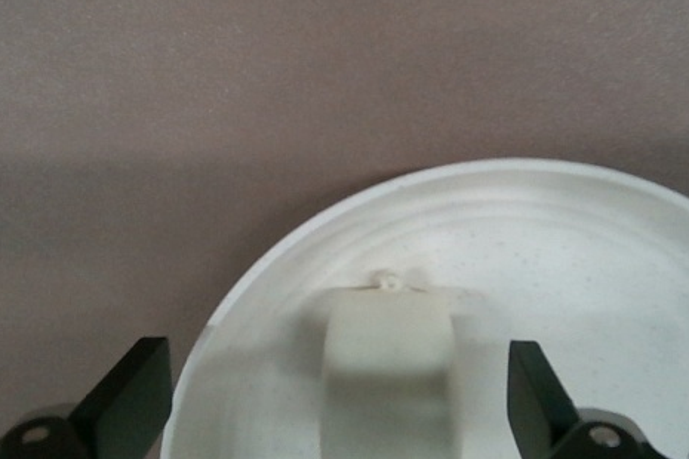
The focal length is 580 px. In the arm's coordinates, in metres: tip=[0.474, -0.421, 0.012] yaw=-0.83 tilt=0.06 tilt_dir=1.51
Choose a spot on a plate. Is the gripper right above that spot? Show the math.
Plate: pixel (668, 322)
Where the gripper would land: (339, 374)
Error right in the picture ≈ 0.099 m
Error up in the picture ≈ 0.010 m
Picture right, in the arm's axes = (cos(yaw), sin(yaw)) = (cos(-0.83), sin(-0.83)) = (0.675, -0.738)
Picture up, in the arm's axes = (-sin(yaw), cos(yaw)) = (0.738, 0.675)
Move = error right · picture right + error up · picture up = 0.099 · (0.675, -0.738) + 0.010 · (0.738, 0.675) = (0.074, -0.066) m
Target = tip + move = (0.474, -0.421) + (0.074, -0.066) = (0.548, -0.487) m
Length of the move = √(0.074² + (-0.066)²) = 0.099 m
Lined up (within 0.02 m)? 0.099 ≥ 0.02, so no
